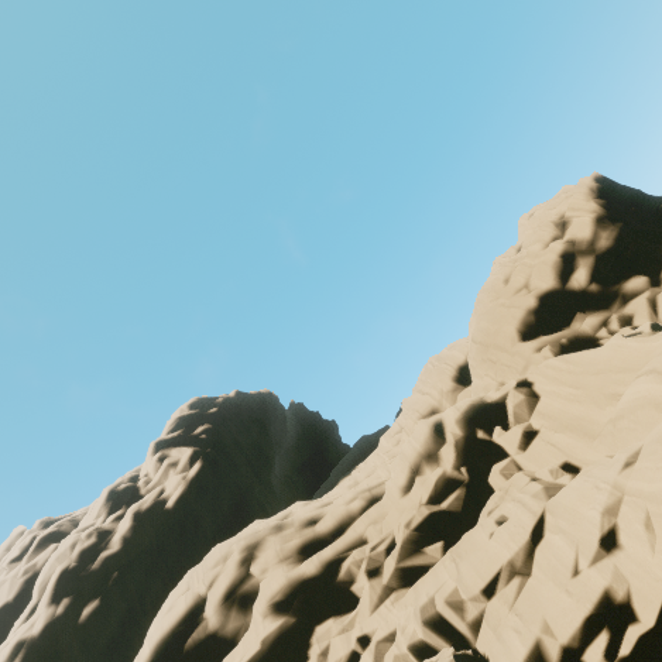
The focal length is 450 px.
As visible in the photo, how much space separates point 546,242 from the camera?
26938 millimetres

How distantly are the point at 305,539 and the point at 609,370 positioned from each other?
16.9m

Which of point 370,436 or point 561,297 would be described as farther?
point 370,436

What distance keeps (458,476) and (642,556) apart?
32.9ft

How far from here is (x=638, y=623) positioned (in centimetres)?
1076

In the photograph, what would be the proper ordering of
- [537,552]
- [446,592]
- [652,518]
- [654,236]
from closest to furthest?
[652,518] < [537,552] < [446,592] < [654,236]

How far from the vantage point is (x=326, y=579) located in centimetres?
2161

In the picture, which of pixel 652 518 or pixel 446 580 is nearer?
pixel 652 518

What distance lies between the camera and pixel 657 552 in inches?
413

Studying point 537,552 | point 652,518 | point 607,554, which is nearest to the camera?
point 652,518

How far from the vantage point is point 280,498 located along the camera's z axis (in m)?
56.4

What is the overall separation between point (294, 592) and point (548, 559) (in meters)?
13.2

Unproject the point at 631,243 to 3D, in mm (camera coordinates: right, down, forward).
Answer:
(15697, -4561, 23759)

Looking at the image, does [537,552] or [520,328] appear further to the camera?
[520,328]

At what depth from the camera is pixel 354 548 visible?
22.2 m

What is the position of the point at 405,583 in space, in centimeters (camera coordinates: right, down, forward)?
(312, 1061, 1921)

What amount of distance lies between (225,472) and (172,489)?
527 cm

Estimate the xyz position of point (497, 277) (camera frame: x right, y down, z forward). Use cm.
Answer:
(1044, -335, 2847)

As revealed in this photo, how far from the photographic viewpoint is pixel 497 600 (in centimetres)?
1398

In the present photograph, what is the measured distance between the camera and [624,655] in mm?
10617

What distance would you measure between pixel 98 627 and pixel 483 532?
123 feet

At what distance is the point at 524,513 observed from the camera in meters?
14.7

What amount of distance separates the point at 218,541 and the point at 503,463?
32893mm
